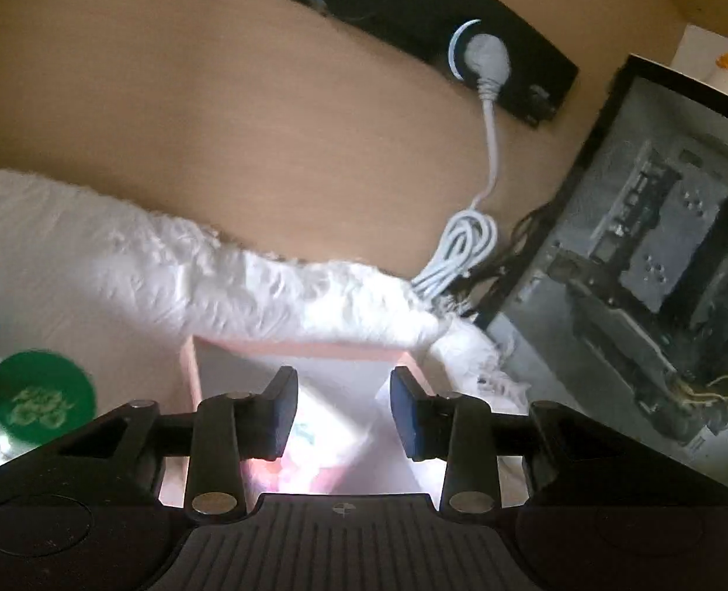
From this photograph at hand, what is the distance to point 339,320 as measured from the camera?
422 mm

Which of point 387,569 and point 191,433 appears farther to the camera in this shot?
point 191,433

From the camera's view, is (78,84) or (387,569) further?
(78,84)

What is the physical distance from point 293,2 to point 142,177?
0.177 meters

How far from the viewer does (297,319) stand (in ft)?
1.351

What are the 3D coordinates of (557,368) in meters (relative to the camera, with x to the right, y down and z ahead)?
(0.183, 0.070, 0.383)

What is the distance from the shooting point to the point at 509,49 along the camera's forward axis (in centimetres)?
33.7

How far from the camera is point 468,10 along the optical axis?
0.301 m

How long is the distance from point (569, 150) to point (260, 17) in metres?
0.381

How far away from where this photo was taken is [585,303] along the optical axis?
368 millimetres

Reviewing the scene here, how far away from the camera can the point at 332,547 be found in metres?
0.053

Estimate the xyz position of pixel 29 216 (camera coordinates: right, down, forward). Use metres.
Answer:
(-0.233, -0.052, 0.237)

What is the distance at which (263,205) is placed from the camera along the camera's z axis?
365 millimetres

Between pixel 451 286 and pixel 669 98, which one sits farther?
pixel 451 286

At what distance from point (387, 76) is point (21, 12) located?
11.72 inches

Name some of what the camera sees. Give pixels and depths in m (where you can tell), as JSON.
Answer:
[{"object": "pink box", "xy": [307, 350], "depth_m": 0.335}, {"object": "pink tissue pack", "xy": [309, 449]}]

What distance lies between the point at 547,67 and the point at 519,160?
11.3 cm

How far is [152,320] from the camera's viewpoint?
31.4 cm
